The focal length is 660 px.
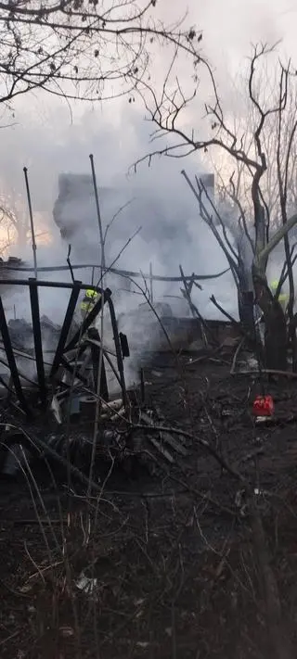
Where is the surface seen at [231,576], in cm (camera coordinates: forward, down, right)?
(297, 111, 37)

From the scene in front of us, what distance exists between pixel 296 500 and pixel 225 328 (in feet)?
27.6

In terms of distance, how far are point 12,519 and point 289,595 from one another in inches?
90.1

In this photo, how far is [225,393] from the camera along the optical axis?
26.6 ft

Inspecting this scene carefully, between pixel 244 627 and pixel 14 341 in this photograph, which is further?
pixel 14 341

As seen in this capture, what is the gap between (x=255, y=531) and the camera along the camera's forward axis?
2137mm

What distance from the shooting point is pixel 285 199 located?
8.53 meters

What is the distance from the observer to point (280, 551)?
9.93ft

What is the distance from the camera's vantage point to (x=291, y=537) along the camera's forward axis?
3170 mm

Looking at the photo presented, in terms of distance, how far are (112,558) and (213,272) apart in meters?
14.1

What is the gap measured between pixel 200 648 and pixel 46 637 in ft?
2.10

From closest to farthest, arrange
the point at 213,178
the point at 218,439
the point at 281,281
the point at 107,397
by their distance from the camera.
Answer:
the point at 218,439
the point at 107,397
the point at 281,281
the point at 213,178

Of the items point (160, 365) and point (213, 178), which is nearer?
point (160, 365)

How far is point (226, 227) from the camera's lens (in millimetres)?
11938

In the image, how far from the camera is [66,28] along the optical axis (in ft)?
12.7

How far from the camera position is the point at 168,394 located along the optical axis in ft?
27.6

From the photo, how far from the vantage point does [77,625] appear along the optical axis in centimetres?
245

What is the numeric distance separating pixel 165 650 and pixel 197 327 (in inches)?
371

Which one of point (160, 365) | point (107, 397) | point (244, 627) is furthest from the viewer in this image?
point (160, 365)

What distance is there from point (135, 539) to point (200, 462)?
203 centimetres

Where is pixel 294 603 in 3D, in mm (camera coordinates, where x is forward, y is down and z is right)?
(2607, 1089, 579)

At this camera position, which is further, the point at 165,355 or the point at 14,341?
the point at 165,355

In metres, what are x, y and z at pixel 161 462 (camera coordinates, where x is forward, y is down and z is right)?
(5.16, 1.04, 0.10)
